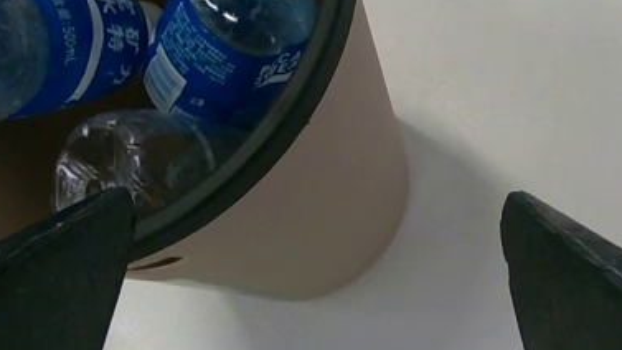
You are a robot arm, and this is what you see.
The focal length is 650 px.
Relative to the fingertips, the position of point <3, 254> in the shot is lower.
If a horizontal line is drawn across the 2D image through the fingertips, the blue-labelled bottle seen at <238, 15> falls above it.
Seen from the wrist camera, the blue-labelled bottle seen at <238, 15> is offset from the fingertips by 1.4 inches to the left.
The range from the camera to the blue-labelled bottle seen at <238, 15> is 10.1 inches.
